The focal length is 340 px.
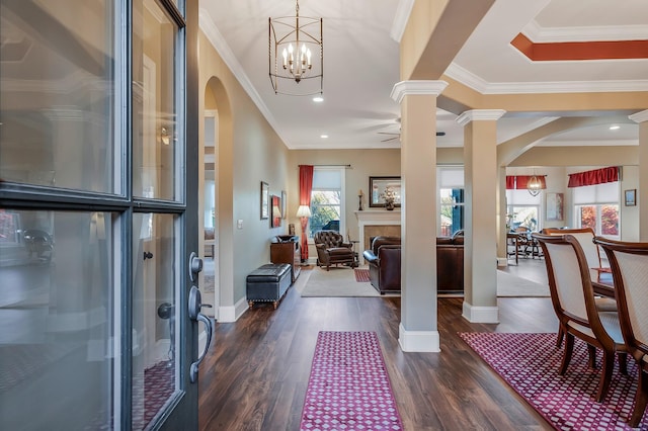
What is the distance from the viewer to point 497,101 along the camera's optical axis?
395cm

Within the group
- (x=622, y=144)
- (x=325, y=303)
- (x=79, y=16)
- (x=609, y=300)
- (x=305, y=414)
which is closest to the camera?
(x=79, y=16)

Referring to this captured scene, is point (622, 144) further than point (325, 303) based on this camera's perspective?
Yes

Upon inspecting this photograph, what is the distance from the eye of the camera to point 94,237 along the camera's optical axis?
2.08 feet

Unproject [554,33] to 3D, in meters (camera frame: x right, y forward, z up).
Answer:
(2.27, 3.31, 1.79)

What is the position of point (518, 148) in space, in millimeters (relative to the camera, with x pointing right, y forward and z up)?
(3973, 6848, 1372)

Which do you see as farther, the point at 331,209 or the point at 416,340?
the point at 331,209

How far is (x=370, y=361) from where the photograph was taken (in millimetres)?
2785

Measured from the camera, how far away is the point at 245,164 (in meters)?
4.45

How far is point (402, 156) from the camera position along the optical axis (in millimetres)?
3223

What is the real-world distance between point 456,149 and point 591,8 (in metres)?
5.96

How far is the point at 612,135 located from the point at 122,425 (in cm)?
946

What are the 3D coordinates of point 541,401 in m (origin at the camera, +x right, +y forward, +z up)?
(1.41, 2.18, -1.20)

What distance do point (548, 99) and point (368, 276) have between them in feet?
13.7

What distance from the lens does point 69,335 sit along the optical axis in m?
0.65

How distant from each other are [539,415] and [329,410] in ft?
4.20

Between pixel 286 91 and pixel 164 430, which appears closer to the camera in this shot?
pixel 164 430

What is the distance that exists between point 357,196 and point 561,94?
524 cm

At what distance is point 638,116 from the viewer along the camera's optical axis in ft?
13.0

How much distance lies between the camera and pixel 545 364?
272cm

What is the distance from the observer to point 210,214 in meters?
7.57

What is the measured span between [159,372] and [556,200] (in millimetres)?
13047

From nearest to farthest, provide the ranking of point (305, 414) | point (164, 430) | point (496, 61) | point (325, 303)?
1. point (164, 430)
2. point (305, 414)
3. point (496, 61)
4. point (325, 303)
